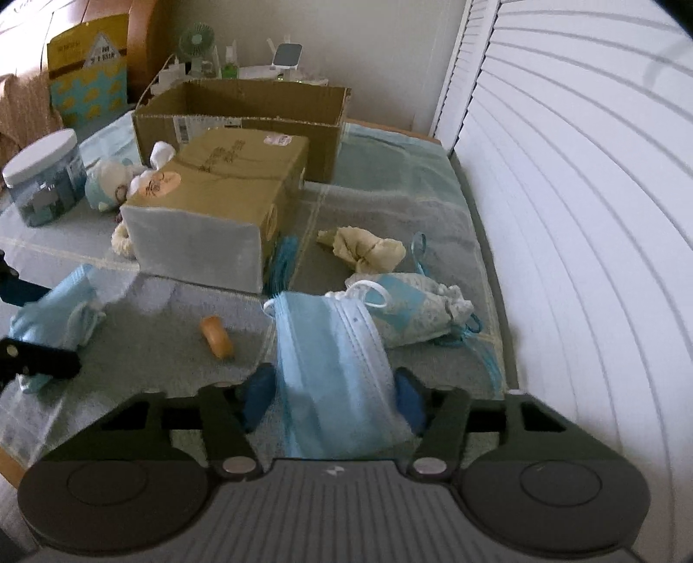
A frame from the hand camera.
What's the cream cloth's width, in cm?
2.7 centimeters

please estimate depth for the patterned pouch
Use cm.
18.1 centimeters

Depth to the cream cloth, please. Use cm.
20.7 centimeters

